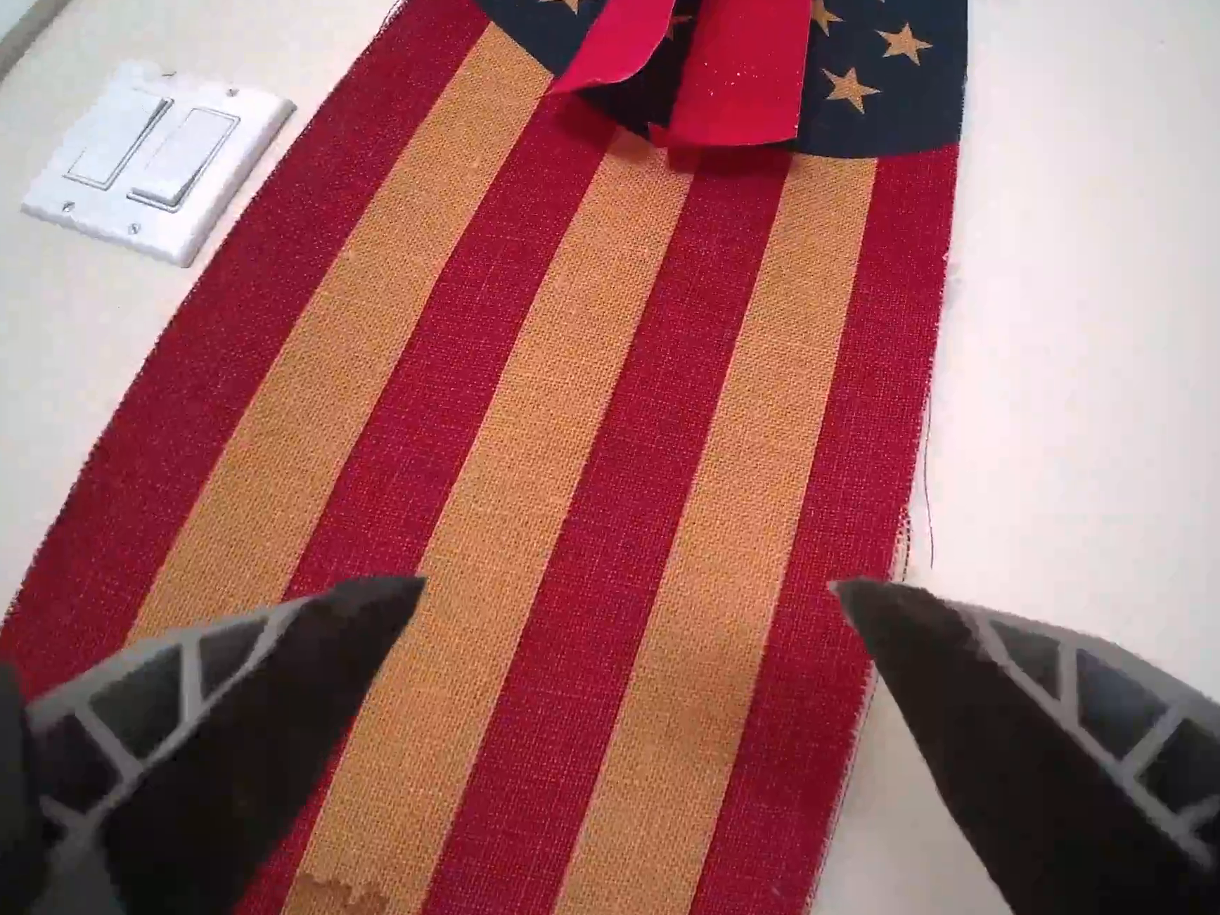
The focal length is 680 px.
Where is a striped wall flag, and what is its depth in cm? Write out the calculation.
Pixel: (497, 351)
Endpoints: (152, 351), (884, 575)
Apparent size = √((884 − 152)² + (575 − 351)²) = 766 px
Actual size ≈ 33.1 cm
Distance from the camera = focal length × actual size / apparent size = 680 × 33.1 / 766 = 29.4 cm
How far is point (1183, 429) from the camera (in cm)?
35.6
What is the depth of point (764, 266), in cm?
34.5
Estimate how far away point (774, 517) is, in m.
0.301
